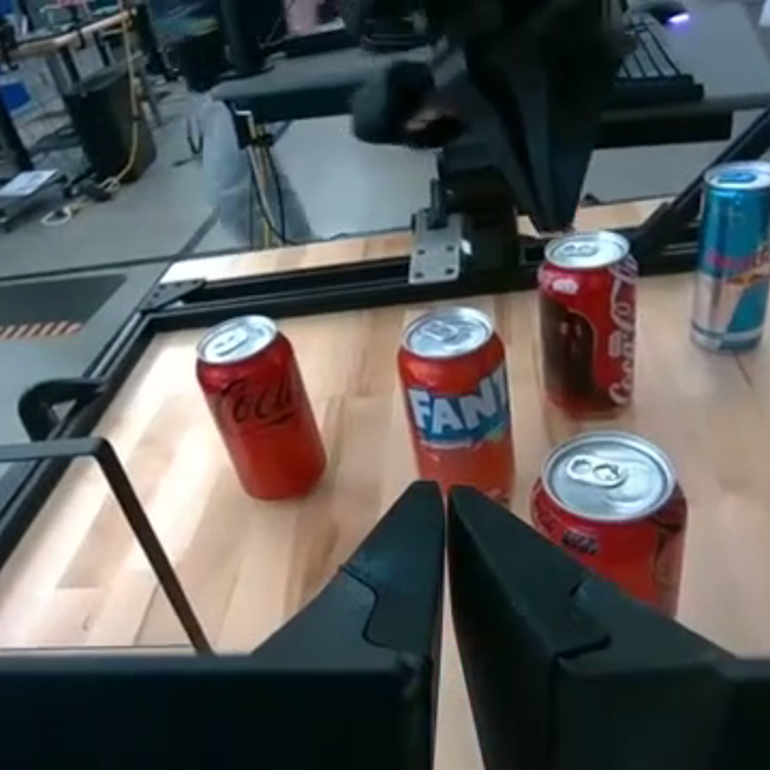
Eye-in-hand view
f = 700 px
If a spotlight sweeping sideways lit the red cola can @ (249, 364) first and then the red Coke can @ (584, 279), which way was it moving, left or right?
right
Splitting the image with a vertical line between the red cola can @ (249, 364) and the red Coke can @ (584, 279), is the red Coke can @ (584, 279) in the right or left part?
right
